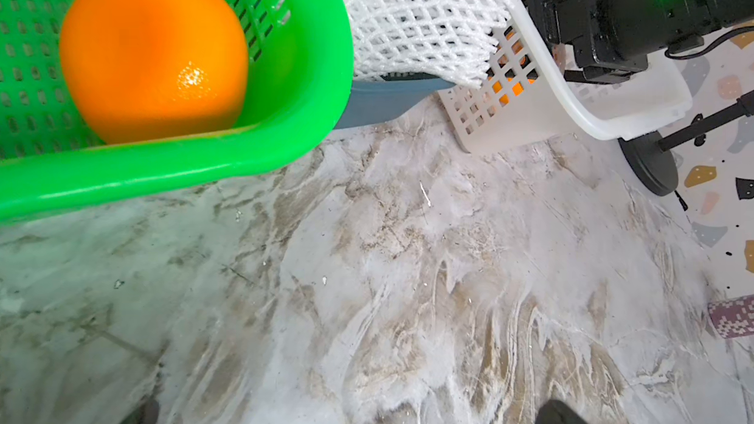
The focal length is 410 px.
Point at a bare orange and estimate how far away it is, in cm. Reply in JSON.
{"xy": [152, 35], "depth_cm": 14.8}
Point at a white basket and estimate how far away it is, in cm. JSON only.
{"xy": [529, 106], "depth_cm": 26.7}
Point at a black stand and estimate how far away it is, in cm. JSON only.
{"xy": [646, 152], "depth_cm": 52.0}
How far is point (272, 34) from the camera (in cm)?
17.7
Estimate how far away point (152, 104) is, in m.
0.15
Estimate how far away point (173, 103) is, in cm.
15.3
